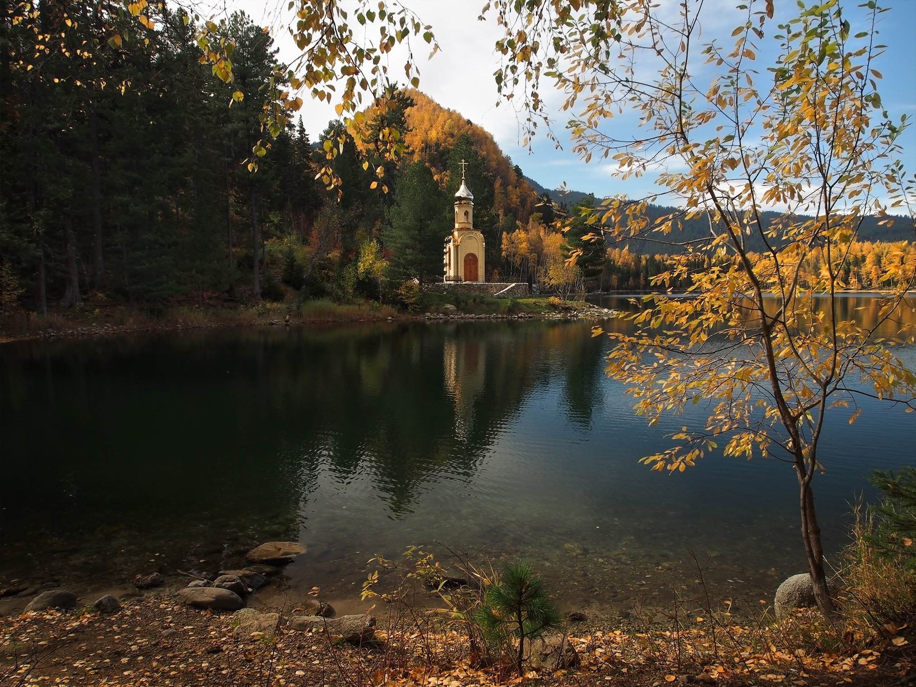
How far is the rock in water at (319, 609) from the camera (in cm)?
615.6
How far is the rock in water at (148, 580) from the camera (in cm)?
673.4
